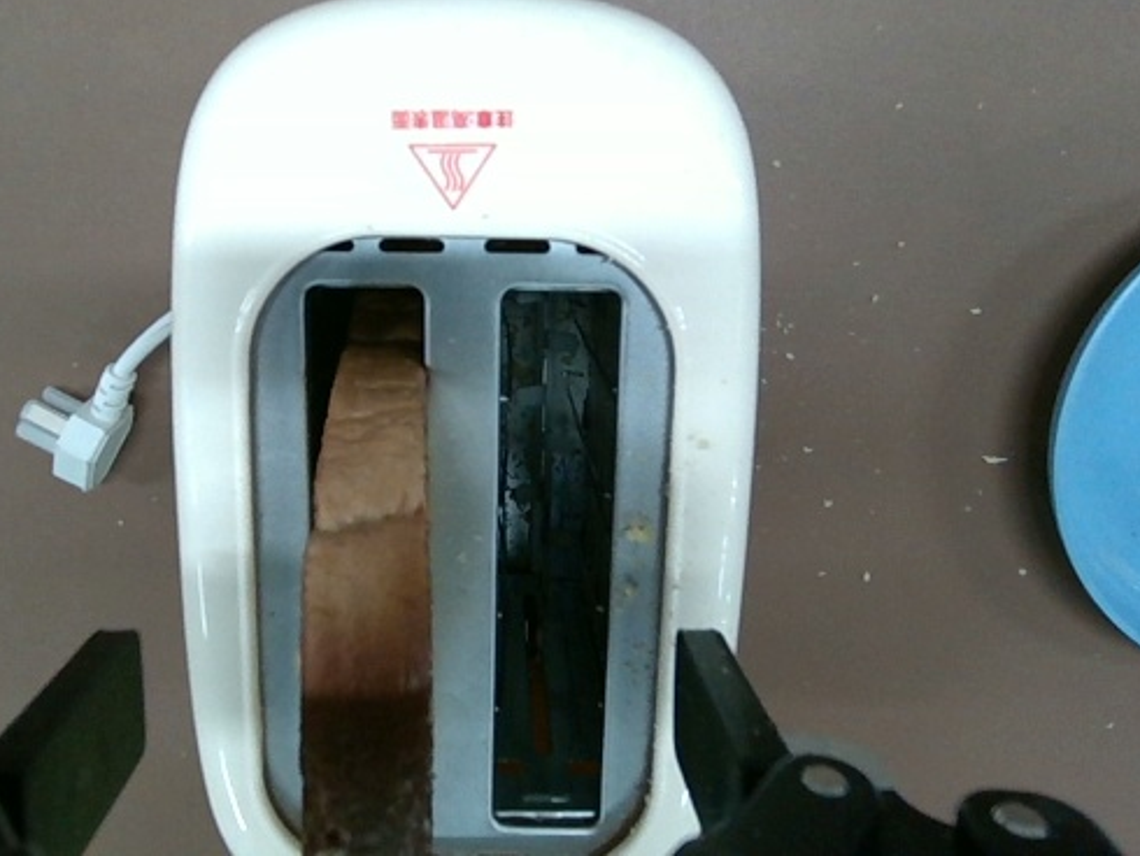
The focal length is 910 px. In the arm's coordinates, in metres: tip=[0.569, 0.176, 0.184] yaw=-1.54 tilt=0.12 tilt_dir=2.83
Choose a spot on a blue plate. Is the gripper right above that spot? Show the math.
Blue plate: pixel (1129, 419)
Where the gripper would land: (411, 648)
Gap right in the picture ≈ 0.255 m
Gap up in the picture ≈ -0.022 m, after correcting for the viewing angle (in raw pixels, the point is above the landing spot)
Picture right, in the arm's axes = (cos(yaw), sin(yaw)) = (cos(-1.54), sin(-1.54)) = (0.031, -1.000)
Picture up, in the arm's axes = (-sin(yaw), cos(yaw)) = (1.000, 0.031)
Move = gap right × picture right + gap up × picture up = 0.255 × (0.031, -1.000) + (-0.022) × (1.000, 0.031) = (-0.014, -0.256) m
New position = tip + move = (0.569, 0.176) + (-0.014, -0.256) = (0.555, -0.080) m
Distance to move = √((-0.014)² + (-0.256)²) = 0.256 m
Lined up (within 0.02 m)? 0.256 ≥ 0.02, so no
